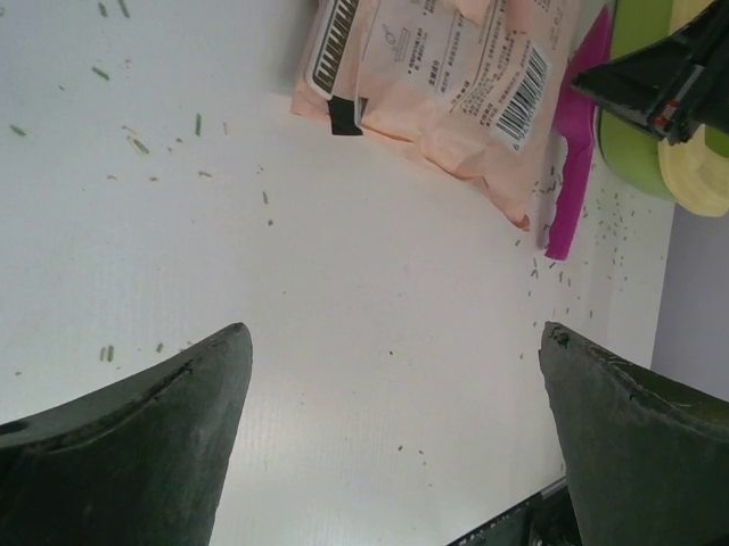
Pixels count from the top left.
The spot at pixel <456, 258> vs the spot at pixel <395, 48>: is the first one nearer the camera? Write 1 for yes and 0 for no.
0
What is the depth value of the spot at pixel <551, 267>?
That's 502mm.
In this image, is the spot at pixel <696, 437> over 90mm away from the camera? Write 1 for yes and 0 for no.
0
